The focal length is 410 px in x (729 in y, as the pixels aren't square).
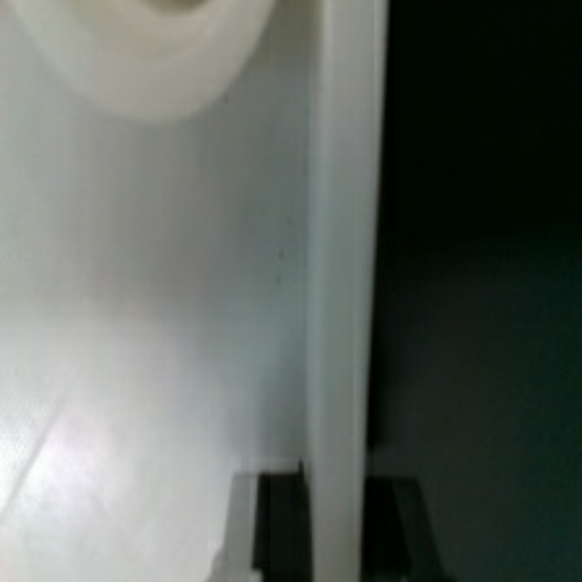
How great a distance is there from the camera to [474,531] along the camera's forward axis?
117 millimetres

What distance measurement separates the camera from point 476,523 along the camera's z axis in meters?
0.117
